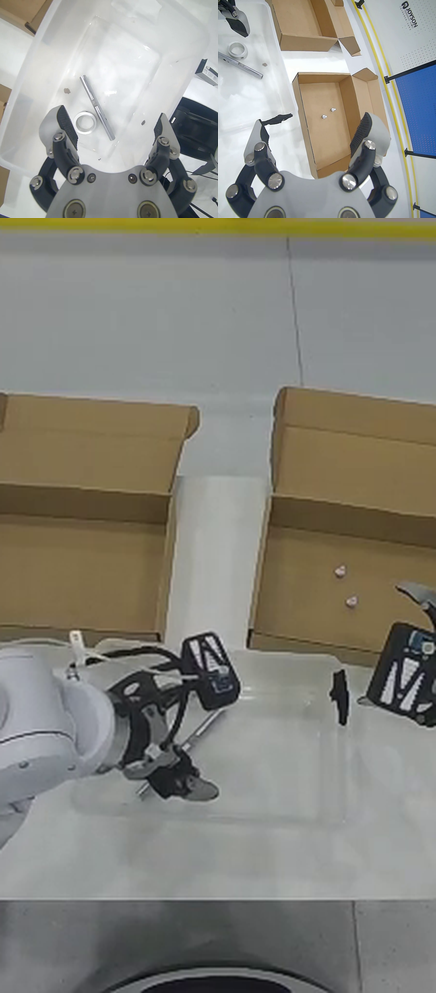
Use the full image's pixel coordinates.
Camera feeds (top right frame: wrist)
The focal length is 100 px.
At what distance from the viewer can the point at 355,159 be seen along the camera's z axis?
0.078 metres

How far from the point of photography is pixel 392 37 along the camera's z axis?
1.664 metres

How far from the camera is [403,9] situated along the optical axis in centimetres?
137.2

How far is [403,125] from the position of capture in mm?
2066

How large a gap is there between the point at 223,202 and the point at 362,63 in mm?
1876

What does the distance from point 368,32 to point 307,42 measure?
1.993 m

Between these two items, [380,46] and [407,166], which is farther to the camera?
[407,166]

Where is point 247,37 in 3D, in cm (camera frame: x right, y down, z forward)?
(-24.0, -21.7, 25.7)

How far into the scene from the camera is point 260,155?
70mm

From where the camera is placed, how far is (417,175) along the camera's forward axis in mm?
2164

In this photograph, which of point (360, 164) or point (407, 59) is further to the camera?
point (407, 59)

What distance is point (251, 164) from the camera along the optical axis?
70 mm

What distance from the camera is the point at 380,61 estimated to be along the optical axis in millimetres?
1888

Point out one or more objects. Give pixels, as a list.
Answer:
- ring (236, 48)

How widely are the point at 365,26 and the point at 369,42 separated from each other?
293 mm

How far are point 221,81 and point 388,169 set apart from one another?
2.269 meters

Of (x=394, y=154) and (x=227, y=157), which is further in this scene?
(x=394, y=154)

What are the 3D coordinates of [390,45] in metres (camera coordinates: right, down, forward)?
(1.119, -1.108, 1.750)
